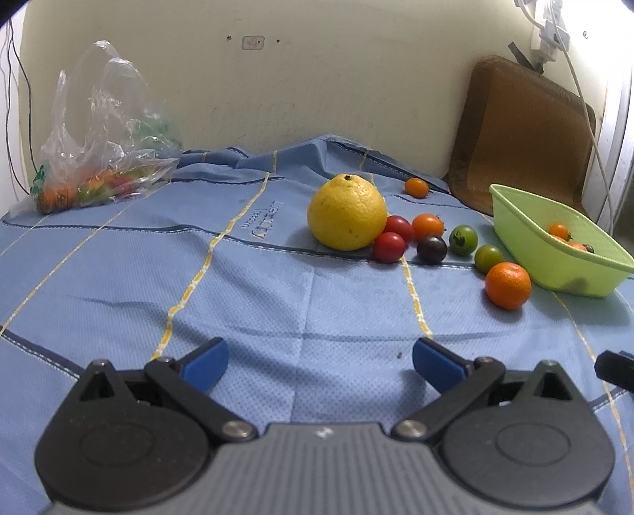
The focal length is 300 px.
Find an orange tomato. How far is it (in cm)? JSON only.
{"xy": [427, 226], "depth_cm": 25.8}
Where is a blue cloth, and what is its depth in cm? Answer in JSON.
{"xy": [246, 285], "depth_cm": 19.5}
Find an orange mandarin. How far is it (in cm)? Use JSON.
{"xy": [508, 285], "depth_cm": 18.6}
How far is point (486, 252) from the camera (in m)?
0.229
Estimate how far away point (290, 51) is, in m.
0.351
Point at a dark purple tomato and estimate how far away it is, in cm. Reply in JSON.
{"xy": [432, 248], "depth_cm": 23.5}
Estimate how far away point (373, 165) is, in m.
0.446
